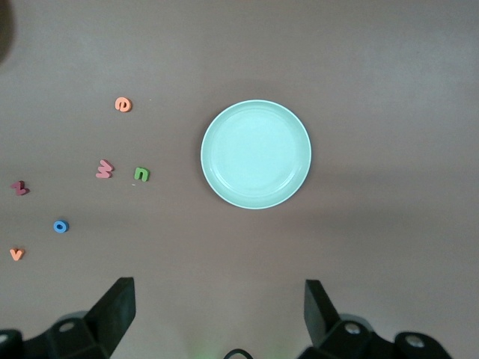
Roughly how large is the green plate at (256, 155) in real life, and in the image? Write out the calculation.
Physical span ~ 20.0 cm
Opposite edges: (255, 99), (255, 209)
Span in the image = 209 - 99 = 110 px
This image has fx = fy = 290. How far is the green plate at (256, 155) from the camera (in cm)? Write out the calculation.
Distance from the camera = focal length * physical span / span in the image = 290 * 20.0 / 110 = 52.7 cm
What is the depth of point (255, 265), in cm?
60.1
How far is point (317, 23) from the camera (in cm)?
49.0
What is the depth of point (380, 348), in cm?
10.1
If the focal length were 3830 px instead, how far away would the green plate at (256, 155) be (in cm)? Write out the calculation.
Distance from the camera = focal length * physical span / span in the image = 3830 * 20.0 / 110 = 696.4 cm
